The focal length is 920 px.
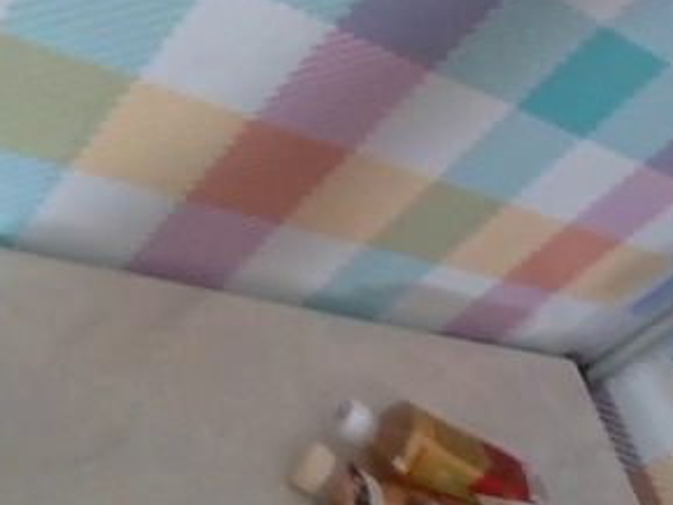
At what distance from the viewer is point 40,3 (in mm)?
479

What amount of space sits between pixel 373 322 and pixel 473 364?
11.6 centimetres

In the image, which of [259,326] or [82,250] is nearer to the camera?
[82,250]

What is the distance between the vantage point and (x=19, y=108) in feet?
1.761

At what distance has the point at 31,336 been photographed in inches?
23.49

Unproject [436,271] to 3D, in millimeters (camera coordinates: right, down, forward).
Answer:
(89, 15, 822)

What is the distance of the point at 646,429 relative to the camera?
40.63 inches

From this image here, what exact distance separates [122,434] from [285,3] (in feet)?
0.955

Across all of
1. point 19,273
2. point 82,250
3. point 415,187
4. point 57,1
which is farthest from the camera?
point 415,187

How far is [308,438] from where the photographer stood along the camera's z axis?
704mm

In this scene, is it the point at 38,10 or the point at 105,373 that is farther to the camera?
the point at 105,373

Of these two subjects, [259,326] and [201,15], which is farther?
[259,326]

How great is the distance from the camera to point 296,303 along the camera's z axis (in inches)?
31.52

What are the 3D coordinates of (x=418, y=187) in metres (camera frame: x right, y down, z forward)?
(0.063, -0.052, 0.712)

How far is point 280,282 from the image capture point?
30.32 inches

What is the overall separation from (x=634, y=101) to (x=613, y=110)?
0.017 meters

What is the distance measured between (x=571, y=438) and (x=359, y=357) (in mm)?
274

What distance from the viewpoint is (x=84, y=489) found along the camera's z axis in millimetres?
561

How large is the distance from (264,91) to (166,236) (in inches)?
6.05

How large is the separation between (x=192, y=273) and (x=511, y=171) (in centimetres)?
26.5

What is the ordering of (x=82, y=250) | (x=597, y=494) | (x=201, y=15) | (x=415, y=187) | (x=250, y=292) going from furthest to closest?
(x=597, y=494) → (x=250, y=292) → (x=415, y=187) → (x=82, y=250) → (x=201, y=15)

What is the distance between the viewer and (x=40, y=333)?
602mm

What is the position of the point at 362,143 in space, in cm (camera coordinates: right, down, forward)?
(1.8, -7.9, 64.9)
